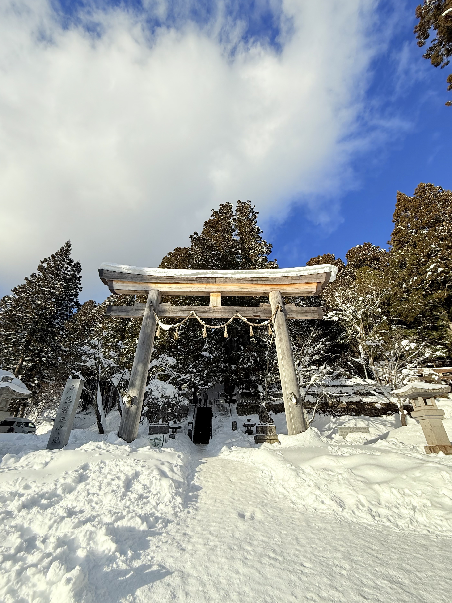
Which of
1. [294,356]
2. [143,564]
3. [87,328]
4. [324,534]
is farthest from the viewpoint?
[87,328]

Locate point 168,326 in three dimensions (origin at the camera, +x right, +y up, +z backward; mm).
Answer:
(-1753, -747, -8303)

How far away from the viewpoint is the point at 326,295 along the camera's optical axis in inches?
837

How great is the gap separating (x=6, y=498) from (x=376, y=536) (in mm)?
4643

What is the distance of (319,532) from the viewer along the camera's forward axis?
3.50 metres

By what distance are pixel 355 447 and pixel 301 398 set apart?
174 cm

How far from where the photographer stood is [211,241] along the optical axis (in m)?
20.1

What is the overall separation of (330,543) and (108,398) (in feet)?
81.7

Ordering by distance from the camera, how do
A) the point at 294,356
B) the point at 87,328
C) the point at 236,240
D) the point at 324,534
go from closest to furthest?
the point at 324,534
the point at 294,356
the point at 236,240
the point at 87,328

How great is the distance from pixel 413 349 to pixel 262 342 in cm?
875

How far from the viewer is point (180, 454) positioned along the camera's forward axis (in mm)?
6038

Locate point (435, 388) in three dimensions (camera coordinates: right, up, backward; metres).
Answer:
(5.23, -2.15, -7.02)

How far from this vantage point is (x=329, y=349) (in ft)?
76.6

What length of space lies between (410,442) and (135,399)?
8.71 m

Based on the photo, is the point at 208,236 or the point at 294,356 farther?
the point at 208,236

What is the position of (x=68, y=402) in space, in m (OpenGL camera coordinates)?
(-5.05, -3.21, -8.84)

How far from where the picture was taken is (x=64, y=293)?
22634 millimetres

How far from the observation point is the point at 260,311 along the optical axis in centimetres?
915

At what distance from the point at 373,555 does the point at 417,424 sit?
36.9ft

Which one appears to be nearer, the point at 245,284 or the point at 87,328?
the point at 245,284

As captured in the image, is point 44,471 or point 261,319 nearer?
point 44,471

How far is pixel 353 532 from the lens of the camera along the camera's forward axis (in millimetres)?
3478

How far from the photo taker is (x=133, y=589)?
2339mm
